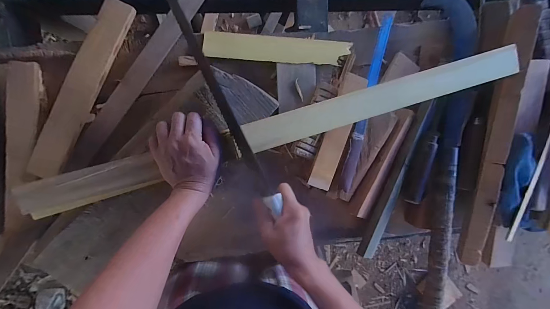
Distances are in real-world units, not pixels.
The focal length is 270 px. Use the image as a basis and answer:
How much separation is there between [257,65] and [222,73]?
0.111 m

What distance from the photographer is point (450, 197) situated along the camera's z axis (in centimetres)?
47.8

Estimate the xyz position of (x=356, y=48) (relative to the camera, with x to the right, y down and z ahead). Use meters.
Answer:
(0.151, -0.195, 0.499)

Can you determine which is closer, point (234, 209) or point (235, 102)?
point (235, 102)

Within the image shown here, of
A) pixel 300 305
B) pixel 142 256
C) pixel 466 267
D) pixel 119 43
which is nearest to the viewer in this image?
pixel 142 256

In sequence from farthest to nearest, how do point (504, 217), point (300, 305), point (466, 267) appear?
point (466, 267) > point (504, 217) > point (300, 305)

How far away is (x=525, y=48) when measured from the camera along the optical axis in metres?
0.448

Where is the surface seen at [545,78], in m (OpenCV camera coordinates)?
(0.490, -0.139, 0.492)

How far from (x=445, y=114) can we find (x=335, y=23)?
815 mm

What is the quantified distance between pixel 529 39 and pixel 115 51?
0.690 metres

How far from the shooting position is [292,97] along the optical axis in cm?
48.3

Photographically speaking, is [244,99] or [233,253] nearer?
[244,99]

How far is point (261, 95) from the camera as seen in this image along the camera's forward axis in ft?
1.366

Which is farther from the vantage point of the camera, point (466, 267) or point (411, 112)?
point (466, 267)

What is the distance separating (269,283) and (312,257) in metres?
0.126

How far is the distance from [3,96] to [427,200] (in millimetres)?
743

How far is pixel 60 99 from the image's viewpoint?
0.437 m

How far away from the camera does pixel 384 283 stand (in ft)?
4.362

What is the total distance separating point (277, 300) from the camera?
1.285ft

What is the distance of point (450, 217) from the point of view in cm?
47.8

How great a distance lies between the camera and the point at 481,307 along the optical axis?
139.4 centimetres

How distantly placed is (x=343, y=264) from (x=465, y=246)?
0.853 metres

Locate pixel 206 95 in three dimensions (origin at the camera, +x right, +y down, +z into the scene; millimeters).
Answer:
(-103, -89, 406)
